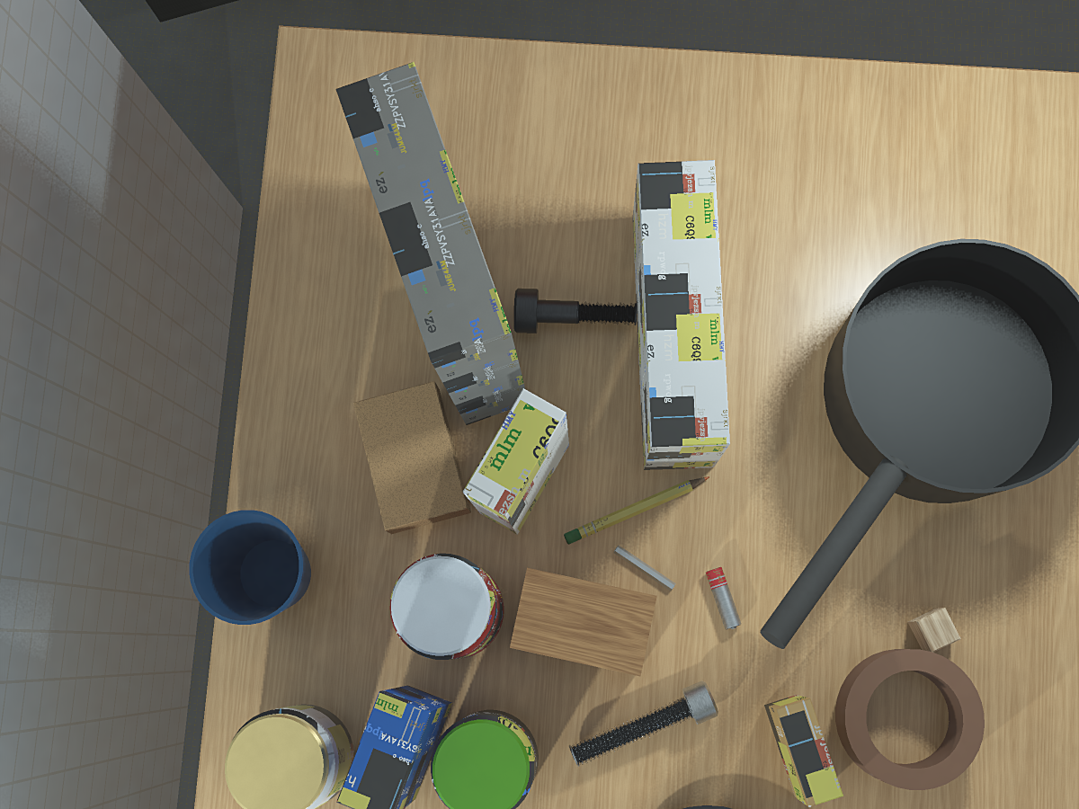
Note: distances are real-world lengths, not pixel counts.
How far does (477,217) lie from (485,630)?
0.38m

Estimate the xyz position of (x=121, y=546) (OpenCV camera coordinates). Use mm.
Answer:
(-439, 150, 1578)

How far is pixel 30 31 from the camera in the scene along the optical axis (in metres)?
1.24

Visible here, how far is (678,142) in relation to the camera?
1314 millimetres

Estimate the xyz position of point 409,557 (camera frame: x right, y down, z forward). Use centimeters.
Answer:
(-10.9, 12.9, 126.4)

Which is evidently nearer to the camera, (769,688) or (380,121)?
(380,121)

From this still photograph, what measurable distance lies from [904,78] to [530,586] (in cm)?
56.0

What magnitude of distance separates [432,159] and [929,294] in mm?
490

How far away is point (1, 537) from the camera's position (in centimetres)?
125.8

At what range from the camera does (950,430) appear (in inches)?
49.70

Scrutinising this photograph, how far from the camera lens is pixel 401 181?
1.01 metres

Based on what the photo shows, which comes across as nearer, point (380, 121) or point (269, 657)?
point (380, 121)

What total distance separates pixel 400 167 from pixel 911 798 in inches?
25.80

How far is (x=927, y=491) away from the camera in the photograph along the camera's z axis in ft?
3.88

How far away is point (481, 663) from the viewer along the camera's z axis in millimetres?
1248

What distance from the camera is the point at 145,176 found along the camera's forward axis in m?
1.57

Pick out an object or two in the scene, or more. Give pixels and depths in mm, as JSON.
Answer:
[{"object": "block", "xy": [934, 630], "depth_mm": 1206}]

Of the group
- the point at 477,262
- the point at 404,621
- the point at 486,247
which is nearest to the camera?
the point at 477,262
